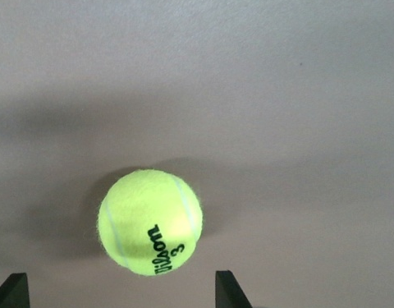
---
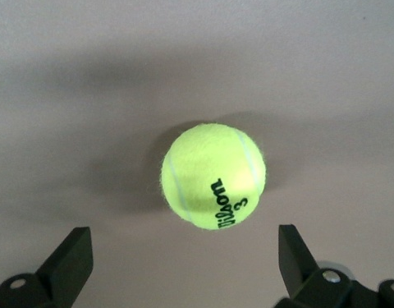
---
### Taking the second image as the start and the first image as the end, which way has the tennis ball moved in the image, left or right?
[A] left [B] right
[A]

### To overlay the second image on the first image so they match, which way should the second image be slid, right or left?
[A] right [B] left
[B]

